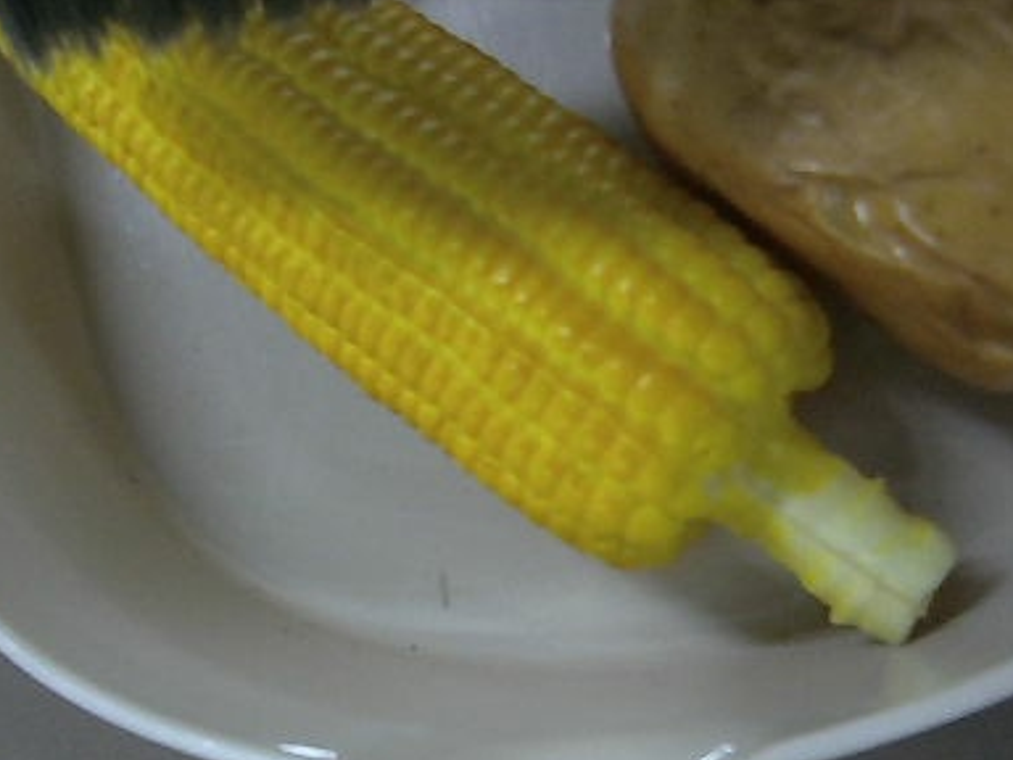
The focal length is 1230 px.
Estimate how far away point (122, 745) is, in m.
0.23
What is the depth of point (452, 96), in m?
0.18
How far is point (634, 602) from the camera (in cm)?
19.7
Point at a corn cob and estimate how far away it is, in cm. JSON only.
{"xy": [515, 286], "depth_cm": 16.8}
